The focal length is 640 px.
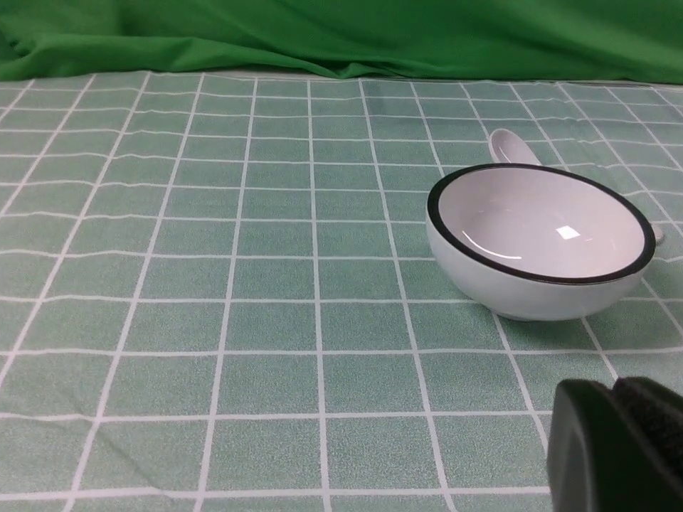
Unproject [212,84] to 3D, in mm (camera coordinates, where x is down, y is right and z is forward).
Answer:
(-152, -115, 577)

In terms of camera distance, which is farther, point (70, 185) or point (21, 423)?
point (70, 185)

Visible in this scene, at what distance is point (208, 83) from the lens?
1.900 feet

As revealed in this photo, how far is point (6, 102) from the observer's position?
0.526 meters

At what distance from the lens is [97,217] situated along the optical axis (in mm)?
401

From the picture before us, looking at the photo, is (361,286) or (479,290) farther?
(361,286)

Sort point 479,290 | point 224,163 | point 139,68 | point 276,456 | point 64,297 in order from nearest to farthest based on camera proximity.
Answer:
point 276,456
point 479,290
point 64,297
point 224,163
point 139,68

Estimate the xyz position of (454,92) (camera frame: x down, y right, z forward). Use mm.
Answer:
(-150, 103, 589)

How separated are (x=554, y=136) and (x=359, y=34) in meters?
0.208

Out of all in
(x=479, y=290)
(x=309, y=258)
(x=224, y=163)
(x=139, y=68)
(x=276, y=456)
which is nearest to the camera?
(x=276, y=456)

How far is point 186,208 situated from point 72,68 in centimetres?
24.6

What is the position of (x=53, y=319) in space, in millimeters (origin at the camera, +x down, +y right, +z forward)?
(32, -144, 326)

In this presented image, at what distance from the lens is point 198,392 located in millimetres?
293

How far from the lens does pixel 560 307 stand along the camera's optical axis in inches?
11.61

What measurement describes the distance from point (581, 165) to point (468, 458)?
0.980ft

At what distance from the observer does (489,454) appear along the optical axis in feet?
0.895

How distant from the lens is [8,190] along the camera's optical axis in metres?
0.422

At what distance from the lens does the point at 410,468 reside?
0.265 metres

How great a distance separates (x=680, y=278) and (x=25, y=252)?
0.381 m

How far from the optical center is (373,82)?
60.2 cm

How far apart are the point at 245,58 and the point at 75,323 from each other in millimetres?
350

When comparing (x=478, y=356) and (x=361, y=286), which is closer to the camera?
(x=478, y=356)

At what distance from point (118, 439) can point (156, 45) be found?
411mm
